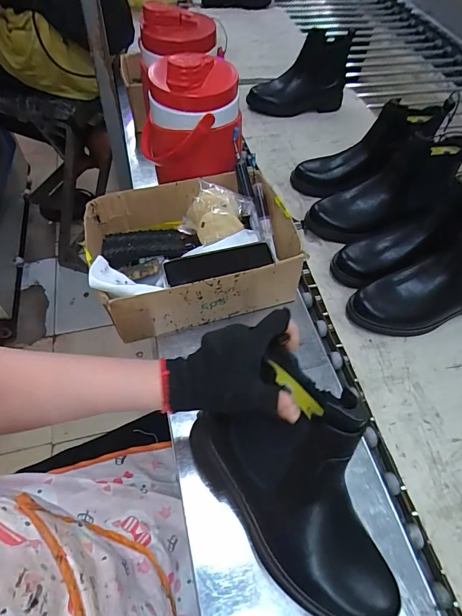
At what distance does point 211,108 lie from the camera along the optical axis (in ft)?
1.71

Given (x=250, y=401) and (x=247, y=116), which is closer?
(x=250, y=401)

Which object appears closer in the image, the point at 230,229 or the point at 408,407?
the point at 408,407

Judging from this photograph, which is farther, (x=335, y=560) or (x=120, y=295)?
(x=120, y=295)

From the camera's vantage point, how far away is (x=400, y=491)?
1.538 ft

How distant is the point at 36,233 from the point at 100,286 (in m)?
1.54

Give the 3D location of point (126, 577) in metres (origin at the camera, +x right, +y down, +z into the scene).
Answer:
(-0.095, 0.246, 0.350)

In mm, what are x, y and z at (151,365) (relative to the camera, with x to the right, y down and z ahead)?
(-73, 53, 354)

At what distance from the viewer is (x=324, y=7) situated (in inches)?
54.99

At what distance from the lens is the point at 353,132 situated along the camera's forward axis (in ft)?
2.81

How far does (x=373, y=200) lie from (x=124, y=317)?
47.6 centimetres

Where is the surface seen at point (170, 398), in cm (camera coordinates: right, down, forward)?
(-5.6, 8.4, 35.5)

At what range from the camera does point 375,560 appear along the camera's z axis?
1.118ft

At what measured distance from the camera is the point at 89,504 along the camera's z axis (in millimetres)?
417

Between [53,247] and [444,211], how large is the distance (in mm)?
1700

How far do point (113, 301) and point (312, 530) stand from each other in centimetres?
32.0

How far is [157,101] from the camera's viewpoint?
1.692 ft

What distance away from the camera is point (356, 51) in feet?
3.75

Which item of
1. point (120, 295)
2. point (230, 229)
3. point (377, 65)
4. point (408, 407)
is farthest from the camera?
point (377, 65)

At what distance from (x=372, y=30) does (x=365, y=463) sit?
1389mm

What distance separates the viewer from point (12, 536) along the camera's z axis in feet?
0.93

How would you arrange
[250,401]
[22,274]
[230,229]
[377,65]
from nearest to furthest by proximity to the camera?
[250,401] < [230,229] < [377,65] < [22,274]

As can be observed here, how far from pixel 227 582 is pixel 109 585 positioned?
0.54 metres
